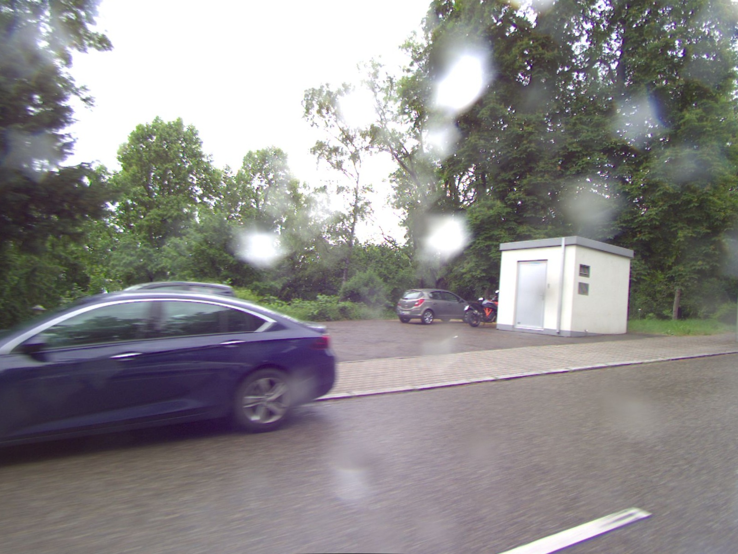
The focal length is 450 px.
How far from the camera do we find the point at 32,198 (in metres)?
10.1

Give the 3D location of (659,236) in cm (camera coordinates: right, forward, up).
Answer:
(1238, 1981, 166)

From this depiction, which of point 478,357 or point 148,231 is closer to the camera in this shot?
point 478,357

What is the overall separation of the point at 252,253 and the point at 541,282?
14.6m

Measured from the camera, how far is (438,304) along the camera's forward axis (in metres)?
19.9

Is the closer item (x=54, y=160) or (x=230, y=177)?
(x=54, y=160)

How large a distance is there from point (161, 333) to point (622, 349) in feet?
35.4

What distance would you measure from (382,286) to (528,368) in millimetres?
16886

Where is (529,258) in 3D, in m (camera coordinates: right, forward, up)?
(5.53, 15.88, 0.60)

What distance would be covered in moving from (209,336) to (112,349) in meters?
0.88

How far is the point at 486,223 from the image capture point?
22.5 metres

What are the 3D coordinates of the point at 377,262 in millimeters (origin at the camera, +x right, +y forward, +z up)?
(509, 29436, 897)

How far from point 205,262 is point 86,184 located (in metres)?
13.2

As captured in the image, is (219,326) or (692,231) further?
(692,231)

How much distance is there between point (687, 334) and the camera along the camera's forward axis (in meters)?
14.4

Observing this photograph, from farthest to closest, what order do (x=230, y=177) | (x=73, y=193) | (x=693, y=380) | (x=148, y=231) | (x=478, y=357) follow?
(x=230, y=177) → (x=148, y=231) → (x=73, y=193) → (x=478, y=357) → (x=693, y=380)

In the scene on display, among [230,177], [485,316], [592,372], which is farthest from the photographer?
[230,177]

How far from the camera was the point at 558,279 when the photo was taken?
14.8 metres

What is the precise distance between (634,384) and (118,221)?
131 feet

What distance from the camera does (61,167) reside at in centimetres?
1002

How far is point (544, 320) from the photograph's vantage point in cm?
1507

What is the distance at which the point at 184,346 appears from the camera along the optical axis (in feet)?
14.4

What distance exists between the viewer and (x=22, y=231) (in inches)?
391
